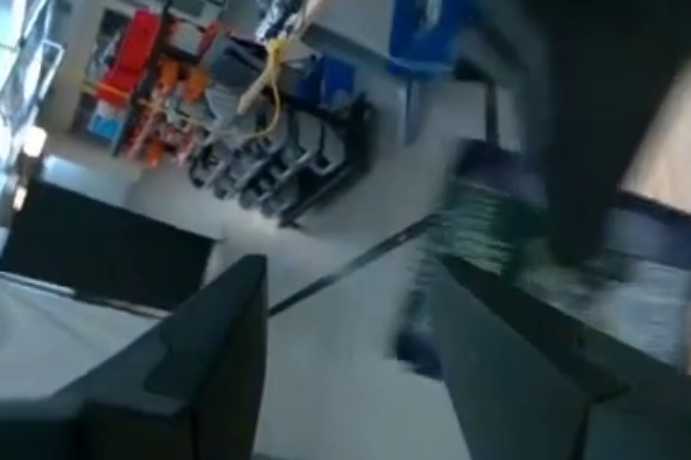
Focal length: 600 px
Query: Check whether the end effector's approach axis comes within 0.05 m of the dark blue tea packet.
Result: no
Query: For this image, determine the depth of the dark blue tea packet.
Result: Estimated at 0.148 m.
